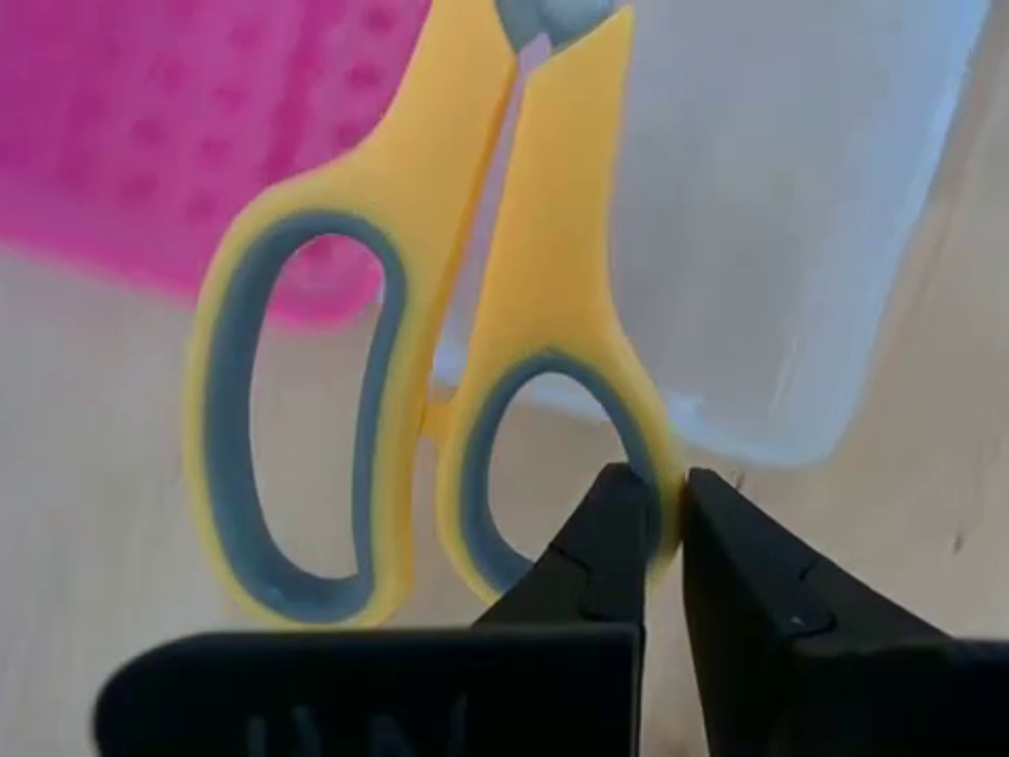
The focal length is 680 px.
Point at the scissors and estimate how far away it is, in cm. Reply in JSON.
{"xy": [394, 196], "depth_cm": 8.5}
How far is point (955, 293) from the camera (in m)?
0.23
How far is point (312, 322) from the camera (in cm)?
19.8
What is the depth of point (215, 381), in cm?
9.6
